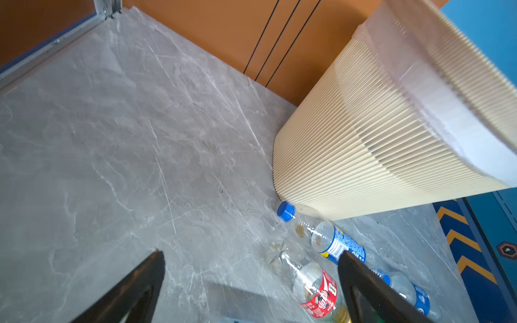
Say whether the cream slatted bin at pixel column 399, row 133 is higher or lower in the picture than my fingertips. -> higher
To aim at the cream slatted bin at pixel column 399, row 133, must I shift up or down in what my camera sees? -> up
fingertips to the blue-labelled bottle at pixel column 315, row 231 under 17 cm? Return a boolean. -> false
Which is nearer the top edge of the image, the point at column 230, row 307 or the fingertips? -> the fingertips
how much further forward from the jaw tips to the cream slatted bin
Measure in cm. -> 11.9 cm
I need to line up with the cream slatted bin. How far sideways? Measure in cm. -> 15.8 cm right
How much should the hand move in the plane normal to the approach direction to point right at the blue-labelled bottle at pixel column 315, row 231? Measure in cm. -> 11.6 cm right / 16.7 cm down
